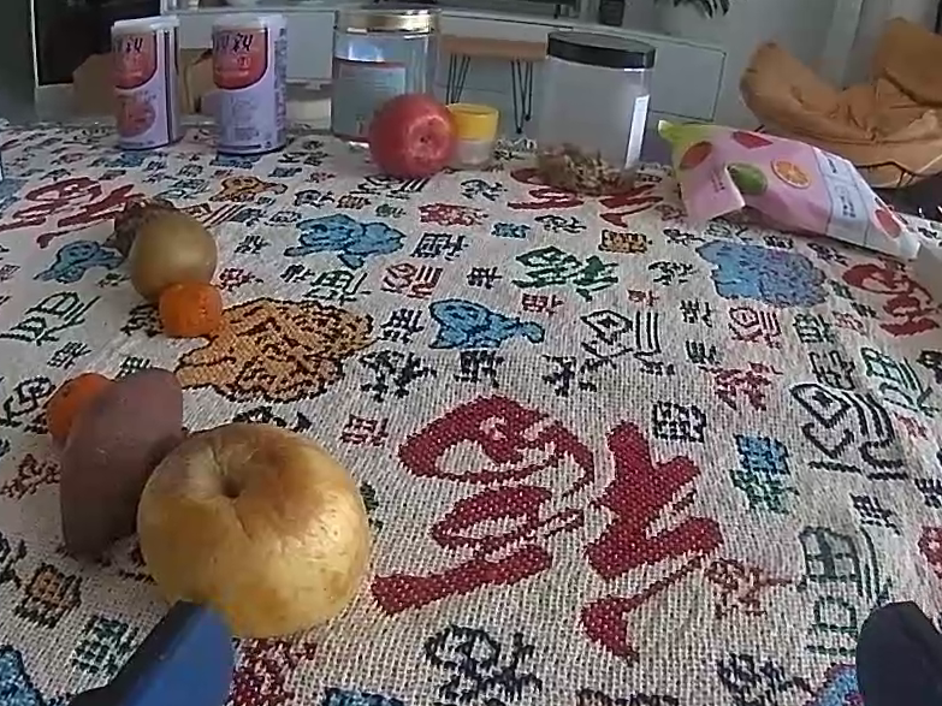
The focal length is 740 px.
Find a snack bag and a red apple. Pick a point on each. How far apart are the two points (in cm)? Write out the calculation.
Snack bag: pixel (792, 183), depth ≈ 51.0 cm
Red apple: pixel (410, 134), depth ≈ 51.1 cm
Gap in the image plane ≈ 28.2 cm
Depth gap = 51.1 - 51.0 = 0.1 cm
Distance = √(gap in the image plane² + depth gap²) = √(28.2² + 0.1²) = 28.2 cm
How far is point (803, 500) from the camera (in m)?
0.28
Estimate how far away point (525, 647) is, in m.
0.21
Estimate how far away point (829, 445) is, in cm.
30.9
